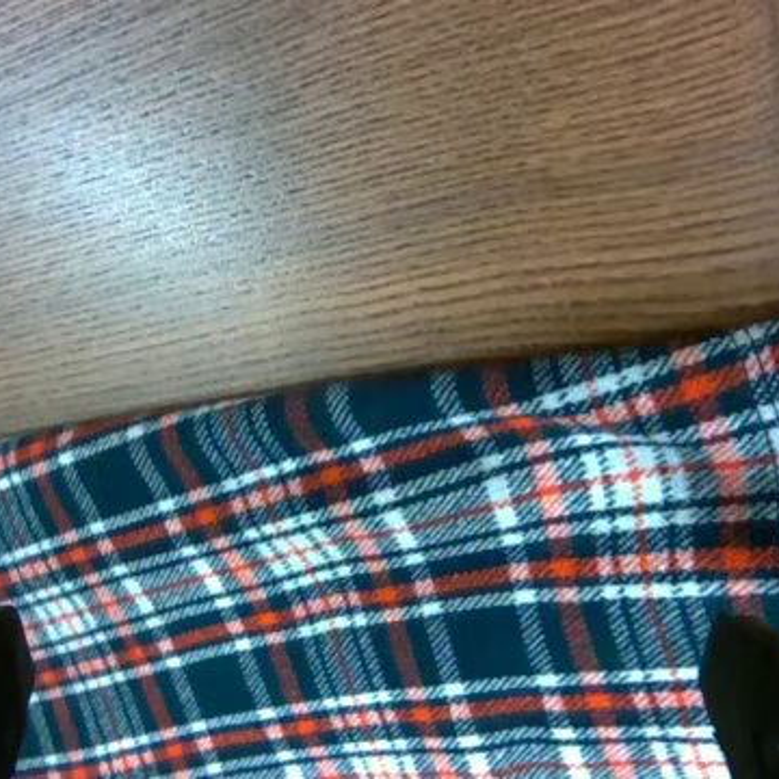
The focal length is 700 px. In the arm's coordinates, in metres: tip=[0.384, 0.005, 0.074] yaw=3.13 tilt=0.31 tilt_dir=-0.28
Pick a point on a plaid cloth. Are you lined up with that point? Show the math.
Plaid cloth: pixel (377, 576)
Where the gripper would land: (480, 431)
Offset right in the image ≈ -0.025 m
Offset up in the image ≈ -0.046 m
Image right, in the arm's axes = (cos(yaw), sin(yaw)) = (cos(3.13), sin(3.13)) = (-1.000, 0.012)
Image up, in the arm's axes = (-sin(yaw), cos(yaw)) = (-0.012, -1.000)
Move = offset right * image right + offset up * image up = -0.025 * (-1.000, 0.012) + (-0.046) * (-0.012, -1.000) = (0.026, 0.046) m
New position = tip + move = (0.384, 0.005) + (0.026, 0.046) = (0.410, 0.051) m
Distance to move = sqrt(0.026^2 + 0.046^2) = 0.053 m
Lined up (within 0.02 m)? 0.053 >= 0.02, so no
